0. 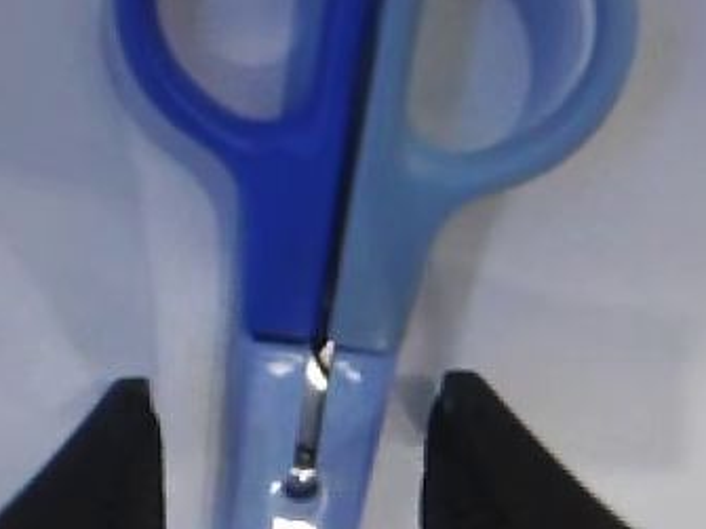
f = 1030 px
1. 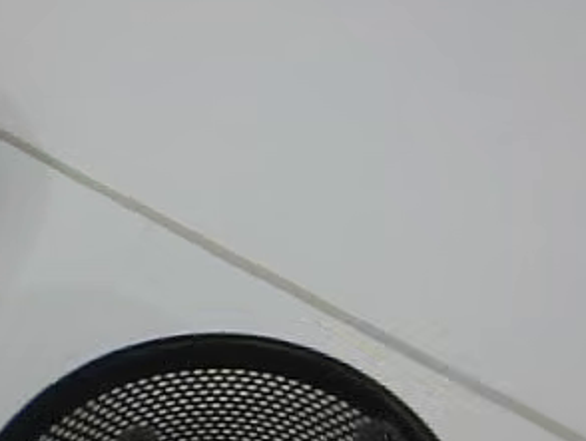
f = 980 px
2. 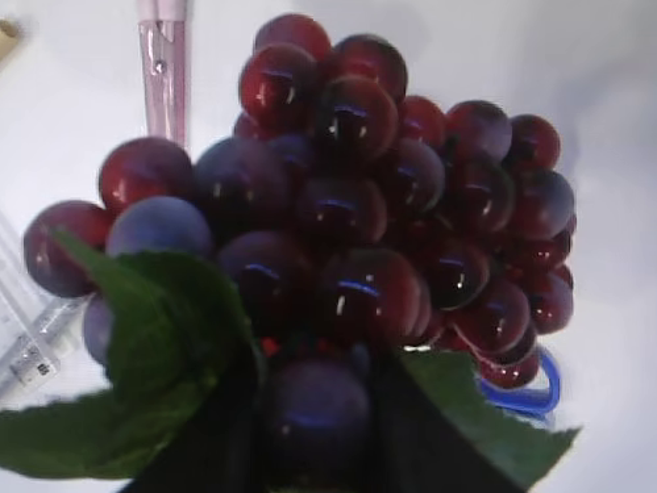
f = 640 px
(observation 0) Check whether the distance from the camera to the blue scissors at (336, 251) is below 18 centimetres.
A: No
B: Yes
B
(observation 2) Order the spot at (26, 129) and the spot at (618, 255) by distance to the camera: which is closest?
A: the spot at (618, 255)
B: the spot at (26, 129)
A
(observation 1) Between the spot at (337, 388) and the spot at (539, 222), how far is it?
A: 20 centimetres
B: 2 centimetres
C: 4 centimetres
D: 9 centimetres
A
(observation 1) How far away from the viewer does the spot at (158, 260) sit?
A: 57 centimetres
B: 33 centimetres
B
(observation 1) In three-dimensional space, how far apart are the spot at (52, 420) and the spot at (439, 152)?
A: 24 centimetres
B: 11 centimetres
A
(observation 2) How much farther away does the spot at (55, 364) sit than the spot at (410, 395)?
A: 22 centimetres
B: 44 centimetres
A
